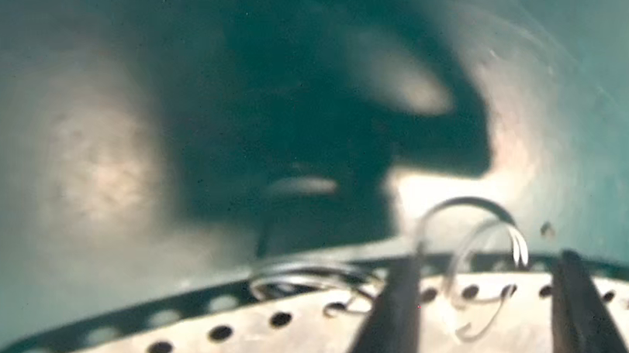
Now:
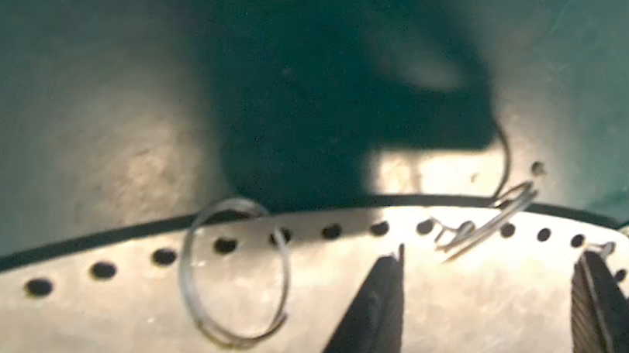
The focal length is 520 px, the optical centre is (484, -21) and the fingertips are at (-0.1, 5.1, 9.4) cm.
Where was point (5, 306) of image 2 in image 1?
out of view
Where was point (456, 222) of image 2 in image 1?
[475, 288]
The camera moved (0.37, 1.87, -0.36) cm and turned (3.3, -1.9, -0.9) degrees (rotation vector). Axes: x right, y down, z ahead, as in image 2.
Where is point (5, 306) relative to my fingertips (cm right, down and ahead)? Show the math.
Same point in image 1: out of view, so can't triangulate
Estimated depth ≈ 9.0 cm
Right of the camera ≈ -8.3 cm
Down from the camera ≈ 5.2 cm
From the fingertips = (right, down, depth) − fingertips = (-8.3, 5.2, 9.0) − (-0.1, 5.1, 9.4) = (-8.2, 0.1, -0.4) cm
Would the fingertips close on that exact spot? no
